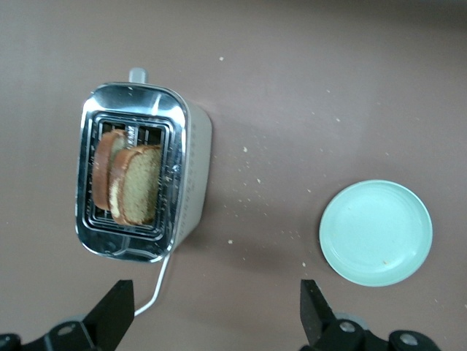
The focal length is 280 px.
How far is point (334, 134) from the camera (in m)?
0.525
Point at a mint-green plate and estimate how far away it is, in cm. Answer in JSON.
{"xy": [375, 228], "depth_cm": 52.8}
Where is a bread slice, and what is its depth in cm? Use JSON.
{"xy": [135, 171], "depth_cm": 36.0}
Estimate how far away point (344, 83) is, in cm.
51.5
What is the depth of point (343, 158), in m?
0.528
